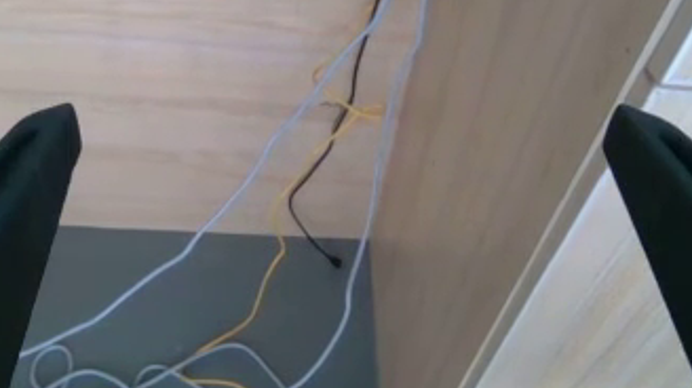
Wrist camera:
**Estimate how far from the lens the point at (66, 262) is.**
Close to 1.189 m.

**From the camera, how far is the point at (404, 251)?**
Its depth is about 0.971 m.

**Which has the larger distance to the camera, the point at (266, 311) or the point at (237, 57)?**
The point at (266, 311), I'd say.

**Tell me which of the point at (95, 169) and the point at (522, 161) is more distant from the lens.**
the point at (95, 169)

**For this image, determine the depth of the point at (24, 85).**
The camera is 0.995 m from the point at (24, 85).

**Estimate the real-world distance between the point at (24, 85) and the point at (95, 169).**
It comes to 0.191 m.

